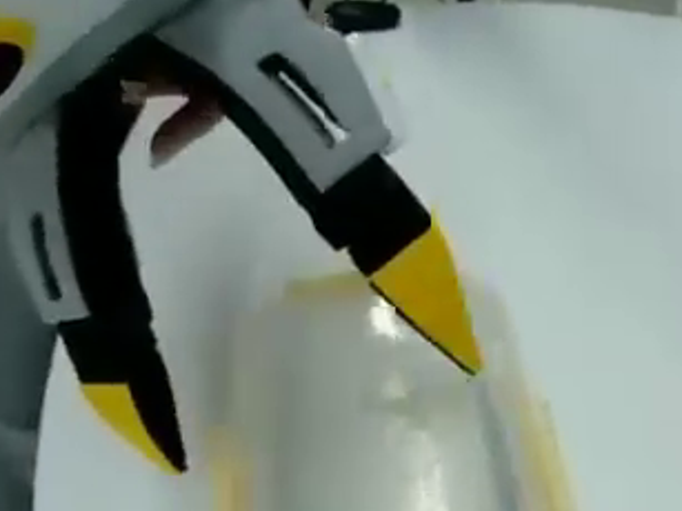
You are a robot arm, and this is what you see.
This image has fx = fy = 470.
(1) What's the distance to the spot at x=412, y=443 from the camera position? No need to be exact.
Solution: The depth is 210 millimeters.
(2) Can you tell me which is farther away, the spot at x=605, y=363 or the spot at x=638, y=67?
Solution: My answer is the spot at x=638, y=67.
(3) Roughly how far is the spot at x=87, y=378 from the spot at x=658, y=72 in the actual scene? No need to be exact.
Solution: Best guess: 589 millimeters.
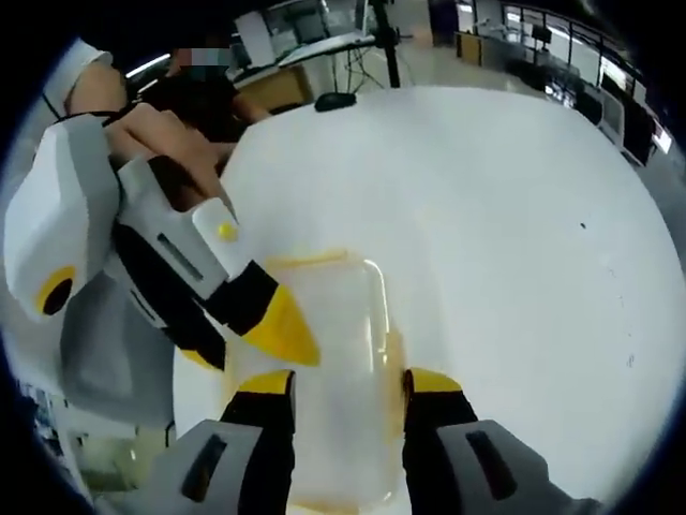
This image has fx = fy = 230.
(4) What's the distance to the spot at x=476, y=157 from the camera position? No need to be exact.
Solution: The depth is 275 millimeters.
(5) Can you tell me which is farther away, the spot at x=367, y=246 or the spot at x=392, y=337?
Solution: My answer is the spot at x=367, y=246.
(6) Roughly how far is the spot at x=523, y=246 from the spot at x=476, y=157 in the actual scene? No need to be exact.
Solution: Best guess: 161 millimeters.
